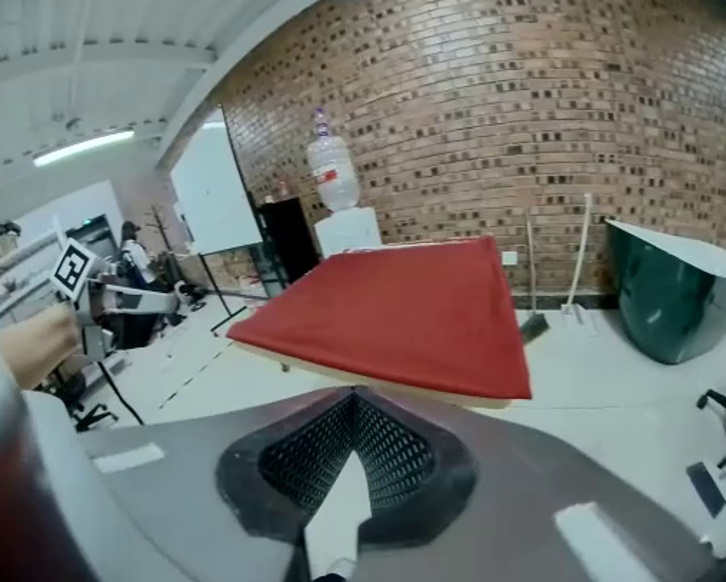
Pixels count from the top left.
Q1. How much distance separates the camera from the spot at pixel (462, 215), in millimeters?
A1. 1275 mm

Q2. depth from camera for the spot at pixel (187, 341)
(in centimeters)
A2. 209.8 cm

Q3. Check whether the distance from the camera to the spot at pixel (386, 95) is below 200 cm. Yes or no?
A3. yes

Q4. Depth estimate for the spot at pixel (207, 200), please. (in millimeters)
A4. 1355 mm

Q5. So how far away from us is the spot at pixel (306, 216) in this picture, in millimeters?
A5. 1780 mm

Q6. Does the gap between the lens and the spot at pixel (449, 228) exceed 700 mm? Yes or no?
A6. yes

